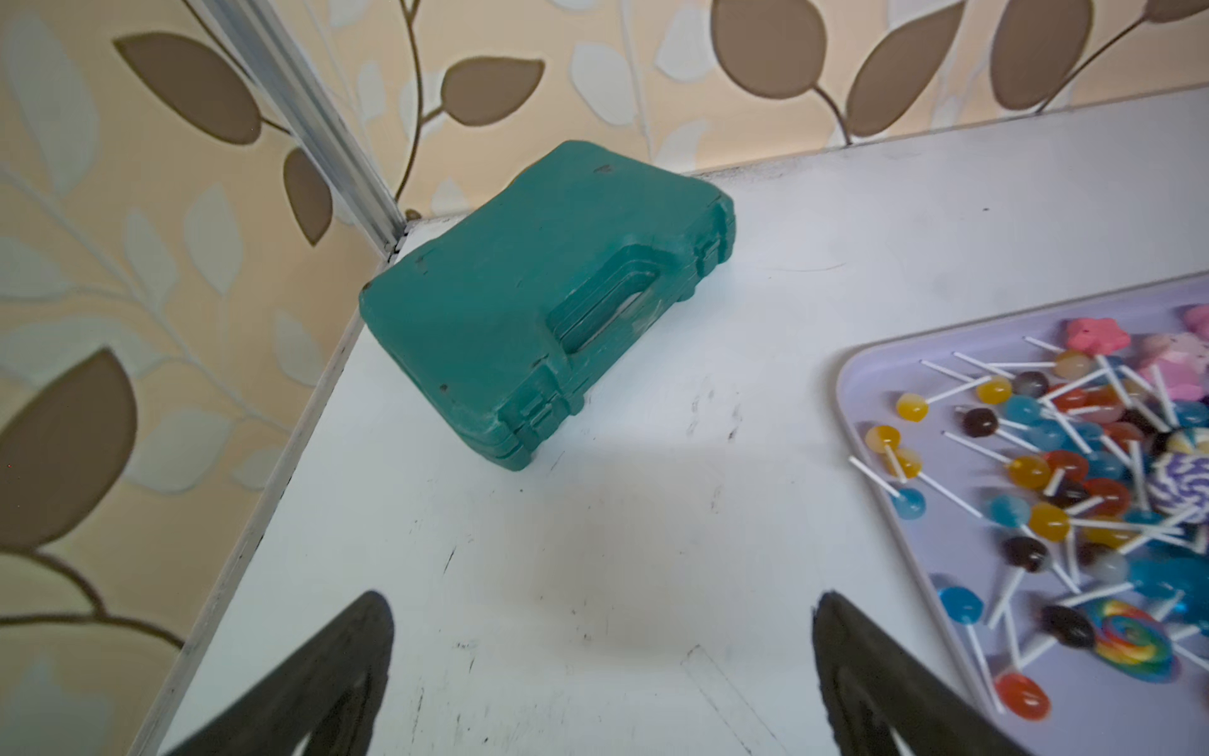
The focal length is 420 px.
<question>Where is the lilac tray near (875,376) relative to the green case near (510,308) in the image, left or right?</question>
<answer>right</answer>
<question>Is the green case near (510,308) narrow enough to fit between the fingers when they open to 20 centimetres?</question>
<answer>no</answer>
